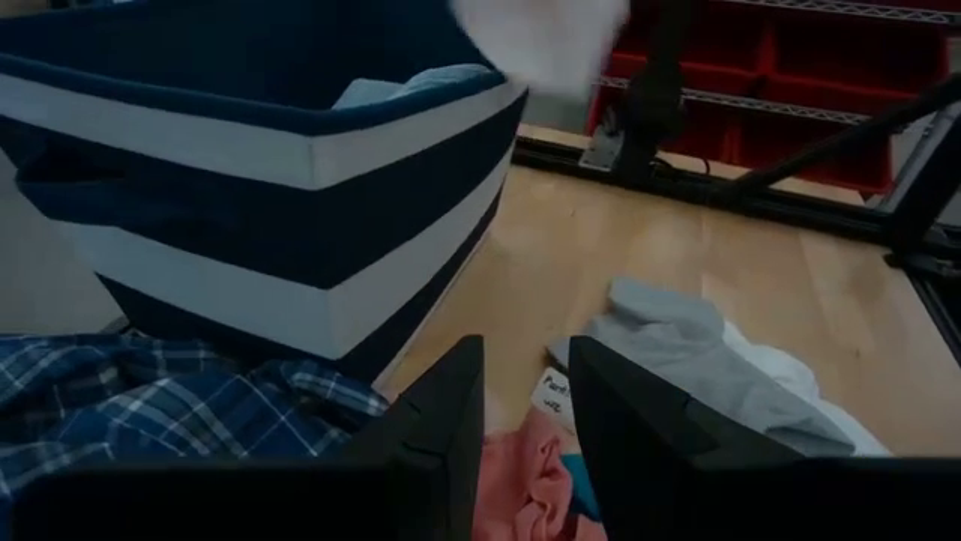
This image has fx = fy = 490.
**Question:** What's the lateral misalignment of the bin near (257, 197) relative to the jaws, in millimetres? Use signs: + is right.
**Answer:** -119

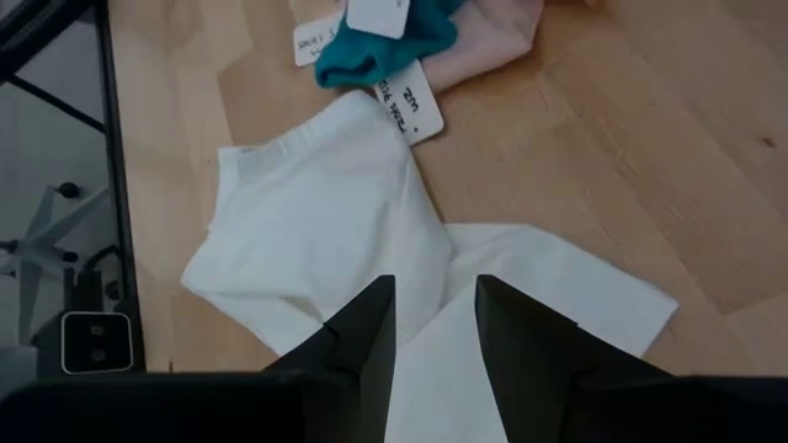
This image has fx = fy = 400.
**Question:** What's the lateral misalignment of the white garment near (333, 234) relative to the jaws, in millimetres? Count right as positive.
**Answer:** -47

